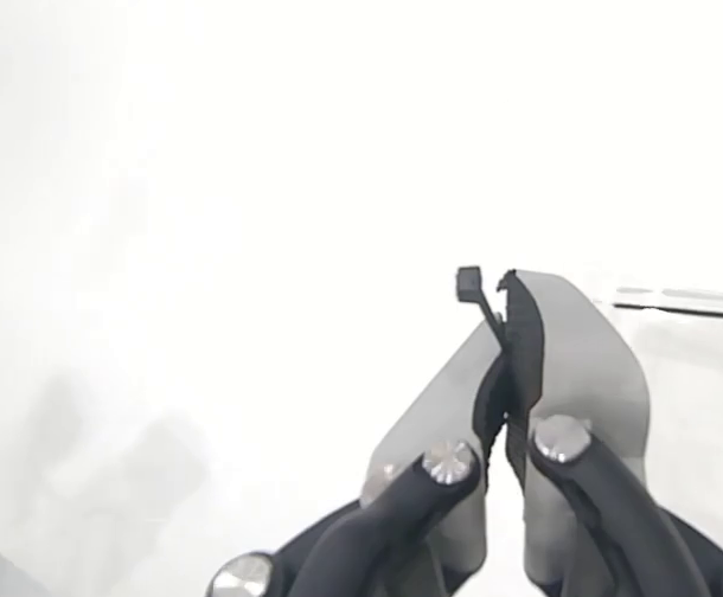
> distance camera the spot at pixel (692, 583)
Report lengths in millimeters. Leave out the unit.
55
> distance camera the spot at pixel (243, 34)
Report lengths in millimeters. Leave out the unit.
410
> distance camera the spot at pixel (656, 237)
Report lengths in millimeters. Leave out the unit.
215
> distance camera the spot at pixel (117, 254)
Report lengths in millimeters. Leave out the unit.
446
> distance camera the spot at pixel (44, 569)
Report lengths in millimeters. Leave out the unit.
432
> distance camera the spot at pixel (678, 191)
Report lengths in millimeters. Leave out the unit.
211
